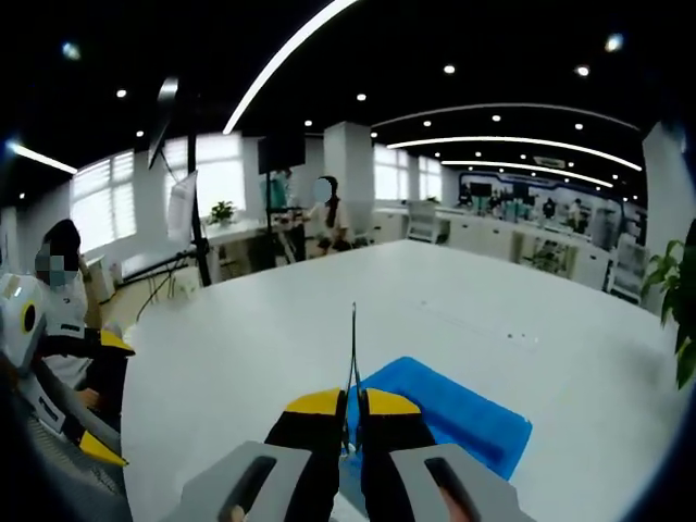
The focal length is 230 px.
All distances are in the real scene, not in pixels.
What's the as-the-crow-flies distance from point x=497, y=247 to point x=323, y=135?
4.1m

How far is point x=194, y=357 from me, looking through this camera?
0.3m

Please compute the straight-line distance between point x=194, y=357 and point x=509, y=247.
2.6m

Estimate how far point x=268, y=158 lies from point x=355, y=153 in the physical scene.
2.7m

Tell me how far into the scene point x=323, y=135 sits, measured from the camera.
4.3m

Please tell me whether point x=509, y=247 or point x=268, y=158 is farther from the camera.
point x=509, y=247

farther from camera: point x=497, y=247 or point x=460, y=136?
point x=460, y=136

